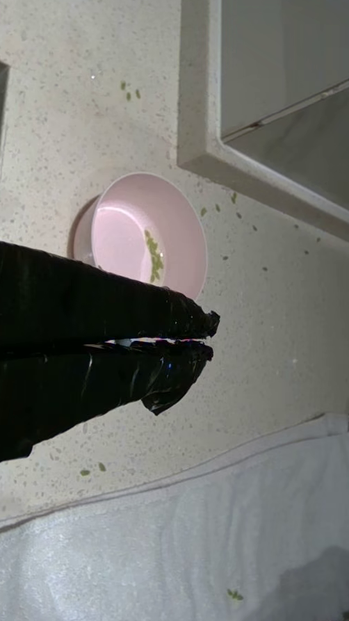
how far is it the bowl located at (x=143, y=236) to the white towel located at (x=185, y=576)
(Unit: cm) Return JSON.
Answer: {"value_cm": 28.5}
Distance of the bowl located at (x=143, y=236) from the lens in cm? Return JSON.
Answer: {"value_cm": 36.8}
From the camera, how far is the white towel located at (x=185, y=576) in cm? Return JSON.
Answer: {"value_cm": 39.2}
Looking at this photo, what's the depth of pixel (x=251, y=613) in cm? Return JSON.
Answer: {"value_cm": 44.0}
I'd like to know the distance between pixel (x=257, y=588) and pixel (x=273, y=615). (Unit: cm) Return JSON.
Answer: {"value_cm": 3.7}
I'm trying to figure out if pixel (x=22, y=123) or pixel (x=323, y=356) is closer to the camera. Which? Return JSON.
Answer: {"value": "pixel (x=22, y=123)"}
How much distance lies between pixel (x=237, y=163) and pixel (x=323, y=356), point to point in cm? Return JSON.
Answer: {"value_cm": 27.3}
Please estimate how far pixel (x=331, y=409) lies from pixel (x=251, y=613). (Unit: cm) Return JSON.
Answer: {"value_cm": 23.8}
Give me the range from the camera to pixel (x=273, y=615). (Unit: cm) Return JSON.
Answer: {"value_cm": 46.1}
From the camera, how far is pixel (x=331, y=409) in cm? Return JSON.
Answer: {"value_cm": 56.7}
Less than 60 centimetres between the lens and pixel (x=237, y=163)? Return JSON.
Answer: {"value": true}
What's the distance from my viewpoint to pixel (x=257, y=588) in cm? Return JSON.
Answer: {"value_cm": 45.0}
